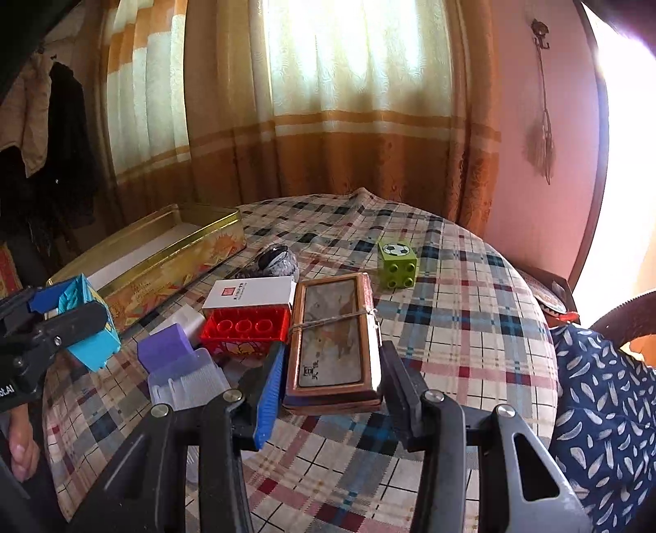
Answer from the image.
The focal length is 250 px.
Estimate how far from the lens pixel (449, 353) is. 16.0 cm.
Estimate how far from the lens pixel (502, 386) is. 12.6 cm.
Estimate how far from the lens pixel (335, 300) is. 12.8 cm.
